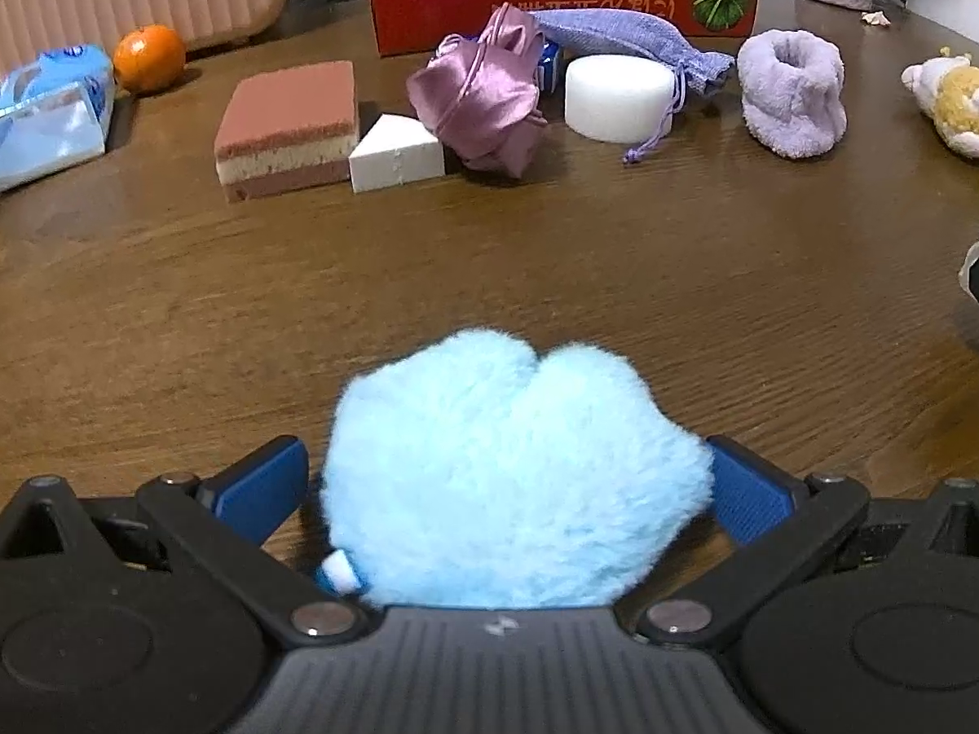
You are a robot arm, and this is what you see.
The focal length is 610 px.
Verify: width of the white foam cylinder > 9.2 centimetres? Return a boolean.
Answer:
false
I'd like the distance from the camera to the white foam cylinder. I need it in cm.
Answer:
29.4 centimetres
